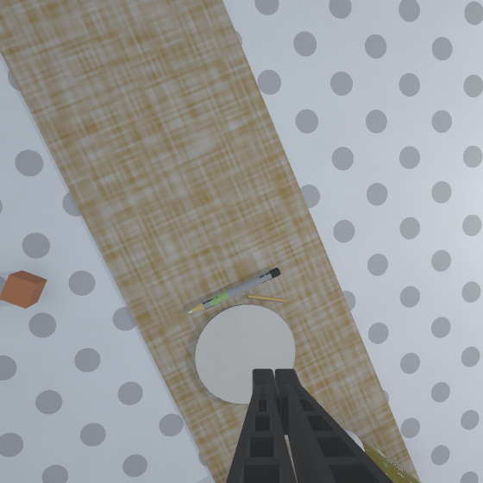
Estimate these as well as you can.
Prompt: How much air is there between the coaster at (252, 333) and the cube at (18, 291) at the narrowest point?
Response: 15 cm

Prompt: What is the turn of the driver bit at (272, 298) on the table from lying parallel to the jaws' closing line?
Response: 9 deg

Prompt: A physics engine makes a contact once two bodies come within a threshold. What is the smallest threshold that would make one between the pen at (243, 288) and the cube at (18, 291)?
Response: 13 cm

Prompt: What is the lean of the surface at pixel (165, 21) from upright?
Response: 90 deg

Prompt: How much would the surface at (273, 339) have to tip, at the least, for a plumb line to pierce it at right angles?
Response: 0 deg

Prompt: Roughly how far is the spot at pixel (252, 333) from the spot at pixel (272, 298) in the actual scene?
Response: 4 cm

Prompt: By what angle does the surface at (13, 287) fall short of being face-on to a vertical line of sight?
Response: 0 deg

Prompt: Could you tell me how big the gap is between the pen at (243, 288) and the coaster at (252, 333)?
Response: 1 cm

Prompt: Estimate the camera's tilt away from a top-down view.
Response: 9 deg

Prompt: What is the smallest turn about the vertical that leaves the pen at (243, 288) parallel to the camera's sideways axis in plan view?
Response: 23 deg

